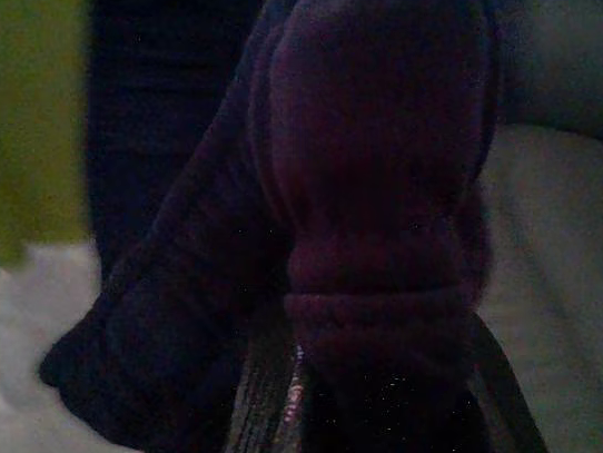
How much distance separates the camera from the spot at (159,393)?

approximately 3.7 inches

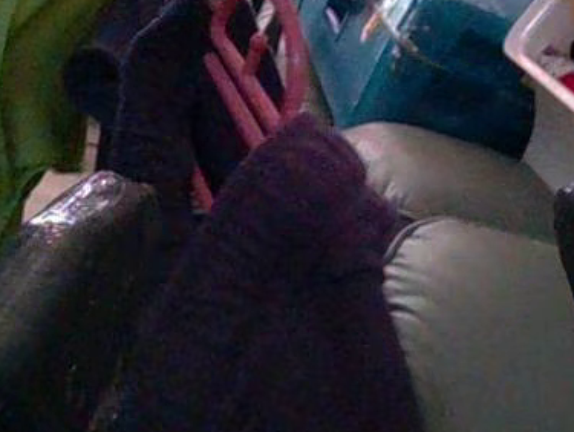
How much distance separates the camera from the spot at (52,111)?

approximately 12.3 inches

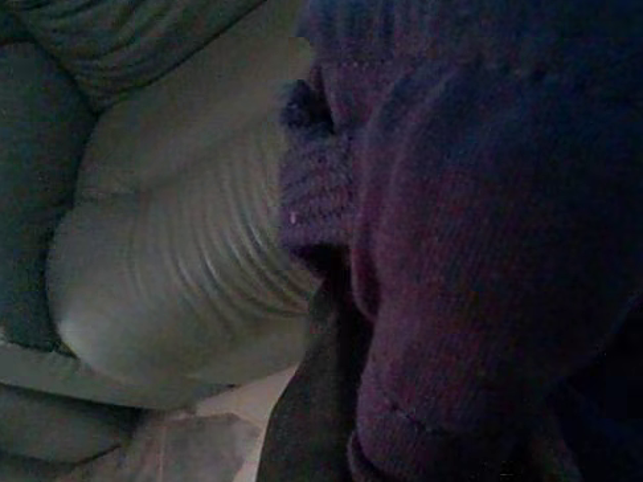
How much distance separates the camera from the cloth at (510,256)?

approximately 1.9 inches

